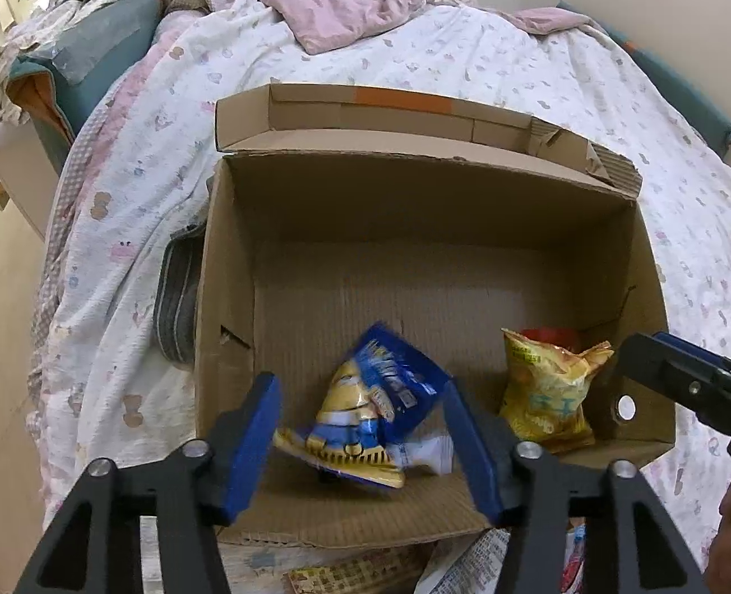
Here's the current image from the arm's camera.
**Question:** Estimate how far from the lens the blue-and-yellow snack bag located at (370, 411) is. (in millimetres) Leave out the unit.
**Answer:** 184

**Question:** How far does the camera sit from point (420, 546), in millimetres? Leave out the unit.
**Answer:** 174

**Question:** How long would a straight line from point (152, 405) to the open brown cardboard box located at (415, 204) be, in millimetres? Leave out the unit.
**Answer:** 236

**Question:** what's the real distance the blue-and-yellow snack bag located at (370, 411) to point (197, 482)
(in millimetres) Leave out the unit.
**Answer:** 128

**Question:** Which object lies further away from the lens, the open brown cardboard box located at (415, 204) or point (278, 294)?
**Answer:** point (278, 294)

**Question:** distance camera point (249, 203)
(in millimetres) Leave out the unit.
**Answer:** 195

